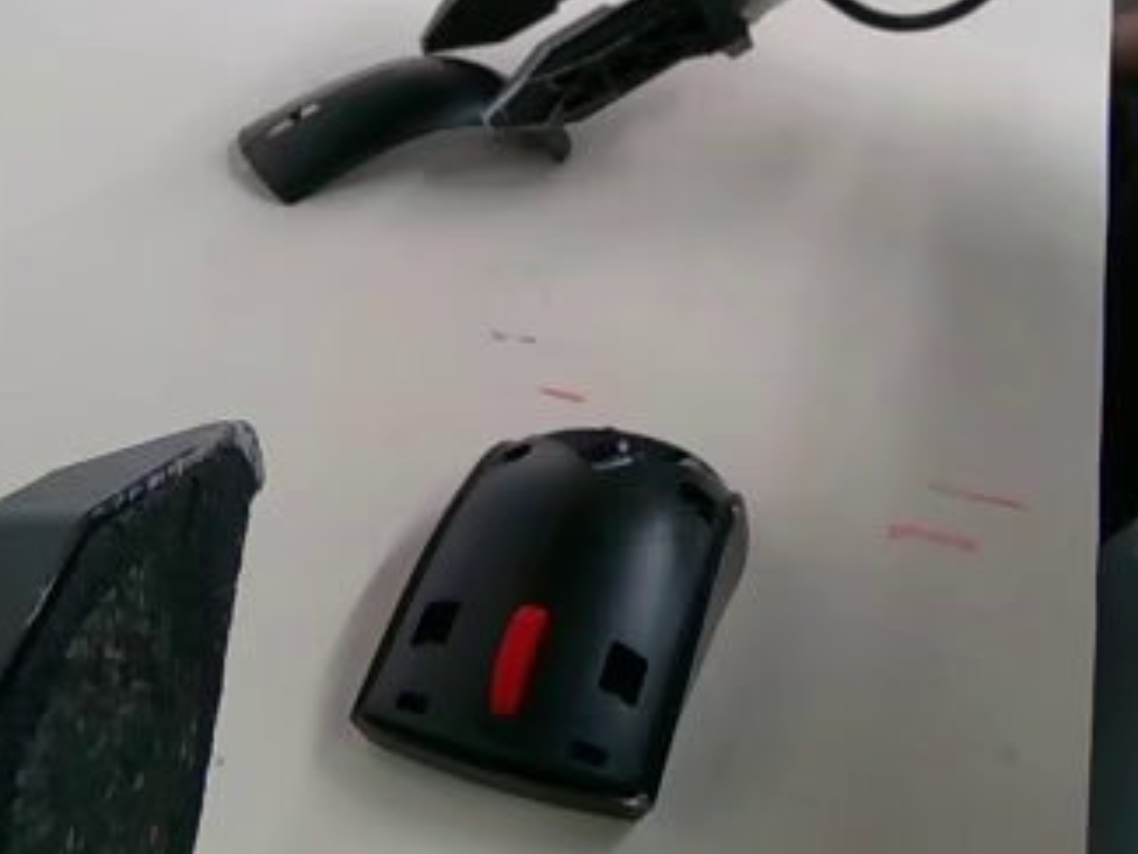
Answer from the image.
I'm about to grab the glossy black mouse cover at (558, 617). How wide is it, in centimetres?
5.7 cm
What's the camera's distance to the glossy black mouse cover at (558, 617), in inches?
9.9 in
